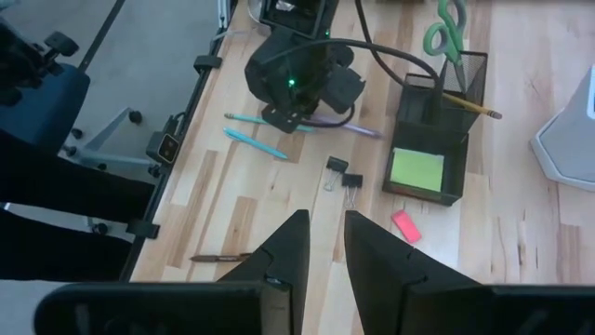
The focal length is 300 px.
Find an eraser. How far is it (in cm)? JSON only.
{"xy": [407, 224], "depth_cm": 45.3}
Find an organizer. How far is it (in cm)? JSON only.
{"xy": [435, 140], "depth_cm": 46.8}
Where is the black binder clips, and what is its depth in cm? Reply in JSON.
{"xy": [347, 179], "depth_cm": 49.5}
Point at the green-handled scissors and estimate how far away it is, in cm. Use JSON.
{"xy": [449, 27], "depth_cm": 39.2}
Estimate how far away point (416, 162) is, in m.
0.48
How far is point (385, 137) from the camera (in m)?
0.52
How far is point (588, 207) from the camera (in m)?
0.43
